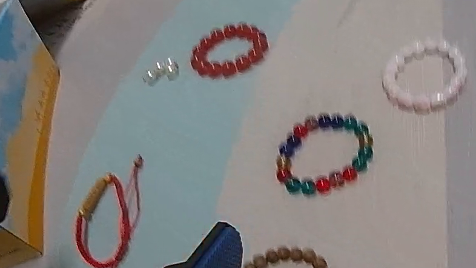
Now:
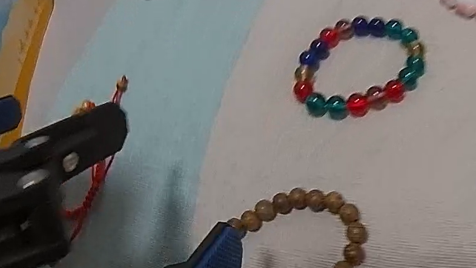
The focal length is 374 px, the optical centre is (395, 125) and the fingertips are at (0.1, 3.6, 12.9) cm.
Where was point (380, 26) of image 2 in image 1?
[339, 122]
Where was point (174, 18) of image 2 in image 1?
[174, 106]
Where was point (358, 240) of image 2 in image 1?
out of view
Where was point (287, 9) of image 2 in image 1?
[267, 104]
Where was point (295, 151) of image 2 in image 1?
[278, 220]
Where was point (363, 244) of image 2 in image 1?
out of view
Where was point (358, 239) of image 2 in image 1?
out of view
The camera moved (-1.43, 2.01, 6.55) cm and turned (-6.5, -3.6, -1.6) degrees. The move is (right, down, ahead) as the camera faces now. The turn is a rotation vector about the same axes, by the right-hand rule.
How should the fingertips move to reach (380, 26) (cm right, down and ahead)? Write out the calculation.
Match in image 1: (339, 122)
Lens distortion: small
With the camera's turn undone = (339, 122) rotated by (6.5, 3.6, 1.6) degrees = (363, 78)
Shift in y = 78 − 26 = 52 px
Pixels from centre = 78 − 125 = -47 px
Depth = (focal length × move down − pixels from centre × move ahead) ÷ shift = (374 × 2.01 − (-47) × 6.55) ÷ 52 = (751.74 − (-307.85)) ÷ 52 = 1059.59 ÷ 52 = 20.4 cm
Right of the camera = (x − centre x) × depth ÷ focal length = (380 − 395) × 20.4 ÷ 374 = -0.8 cm
Down from the camera = (y − centre y) × depth ÷ focal length = (26 − 125) × 20.4 ÷ 374 = -5.4 cm
From the fingertips = (right, down, depth) − fingertips = (-0.8, -5.4, 20.4) − (0.1, 3.6, 12.9) = (-0.9, -9.0, 7.5) cm
Between the fingers? no
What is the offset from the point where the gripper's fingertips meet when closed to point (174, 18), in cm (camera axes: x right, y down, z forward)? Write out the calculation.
Match in image 1: (174, 106)
Lens distortion: too large to triangulate
Estimated depth ≈ 21.6 cm
Right of the camera ≈ -15.2 cm
Down from the camera ≈ -7.3 cm
From the fingertips = (right, down, depth) − fingertips = (-15.2, -7.3, 21.6) − (0.1, 3.6, 12.9) = (-15.3, -10.9, 8.7) cm
Between the fingers? no
